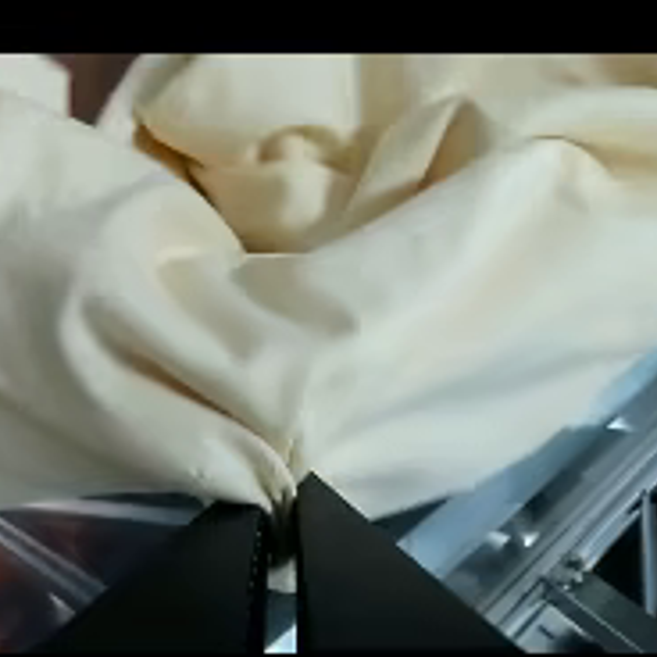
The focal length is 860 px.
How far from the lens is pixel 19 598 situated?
29.9 centimetres

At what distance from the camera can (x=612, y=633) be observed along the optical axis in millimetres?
472

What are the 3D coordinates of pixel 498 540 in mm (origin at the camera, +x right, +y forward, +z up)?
(98, 499, -124)

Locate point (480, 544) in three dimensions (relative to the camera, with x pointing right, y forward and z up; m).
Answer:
(0.085, 0.484, -0.122)

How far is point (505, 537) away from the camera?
0.506 meters

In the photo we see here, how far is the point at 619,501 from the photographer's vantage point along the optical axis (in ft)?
1.917

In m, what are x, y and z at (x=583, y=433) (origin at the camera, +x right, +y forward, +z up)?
(0.162, 0.554, -0.067)

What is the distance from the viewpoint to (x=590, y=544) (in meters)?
0.551

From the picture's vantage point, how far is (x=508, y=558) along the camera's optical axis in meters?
0.514

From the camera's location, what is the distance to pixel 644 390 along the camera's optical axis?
24.10 inches

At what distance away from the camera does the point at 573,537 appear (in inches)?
21.82

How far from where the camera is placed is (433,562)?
45.2 centimetres
